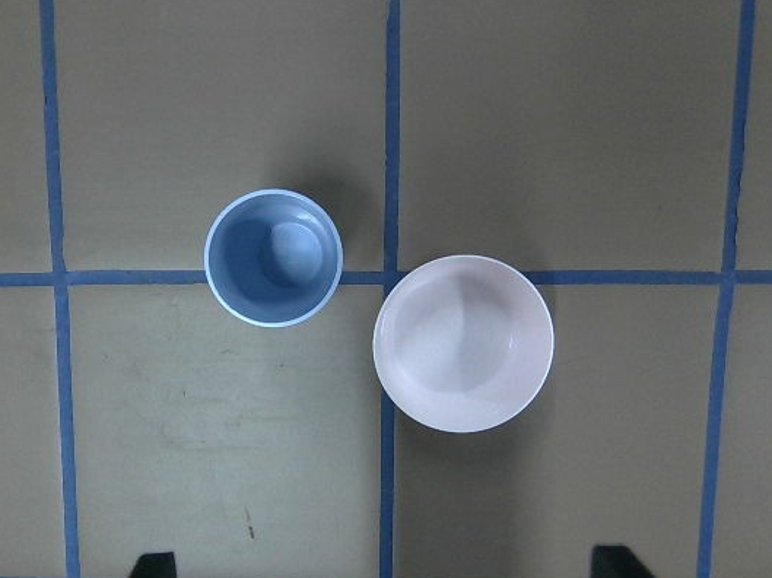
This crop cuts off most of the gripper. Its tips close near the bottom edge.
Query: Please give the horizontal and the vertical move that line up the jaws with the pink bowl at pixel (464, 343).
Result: Right by 0.085 m / up by 0.004 m.
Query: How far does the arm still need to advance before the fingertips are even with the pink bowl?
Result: Around 0.330 m.
